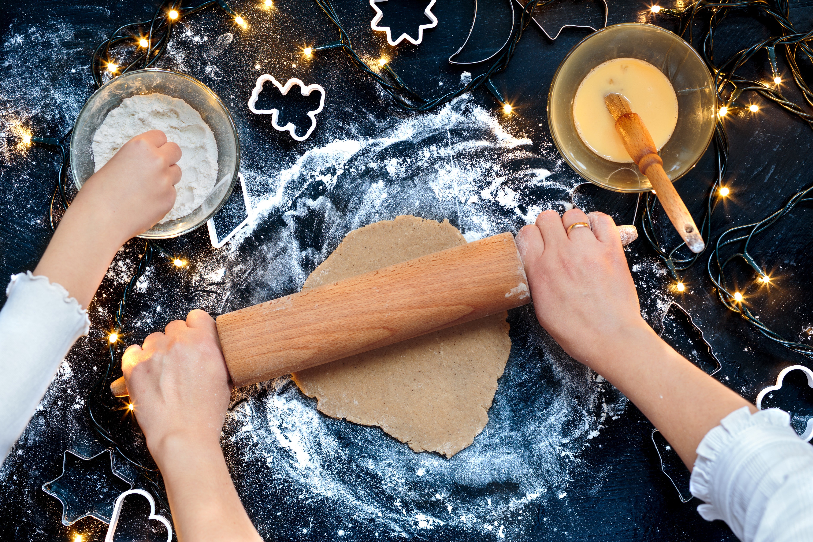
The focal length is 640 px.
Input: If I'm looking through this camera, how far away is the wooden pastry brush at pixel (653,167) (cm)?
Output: About 47.7 cm
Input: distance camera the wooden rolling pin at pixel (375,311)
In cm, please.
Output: About 48.6 cm
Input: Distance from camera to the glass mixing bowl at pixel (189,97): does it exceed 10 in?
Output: Yes
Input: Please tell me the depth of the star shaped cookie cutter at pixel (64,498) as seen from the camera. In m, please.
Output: About 0.535 m
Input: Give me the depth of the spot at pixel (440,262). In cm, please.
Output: About 48.9 cm
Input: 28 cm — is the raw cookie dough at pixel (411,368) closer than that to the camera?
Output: No
